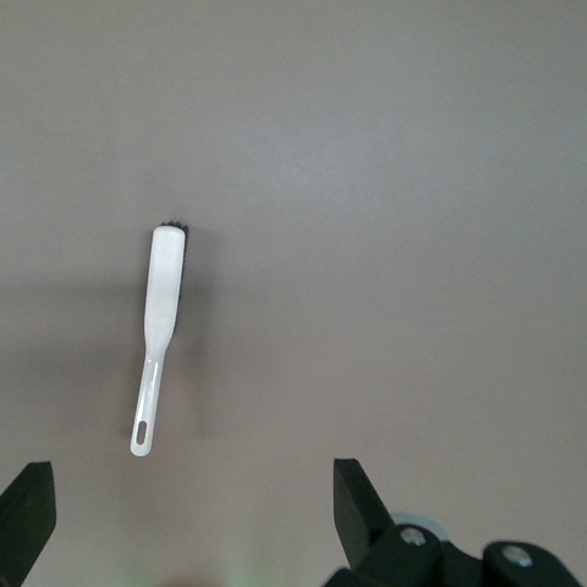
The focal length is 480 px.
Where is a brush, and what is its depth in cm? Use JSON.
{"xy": [169, 237], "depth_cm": 56.3}
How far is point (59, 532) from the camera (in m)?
0.69
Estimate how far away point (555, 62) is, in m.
0.56
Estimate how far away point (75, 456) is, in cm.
66.6
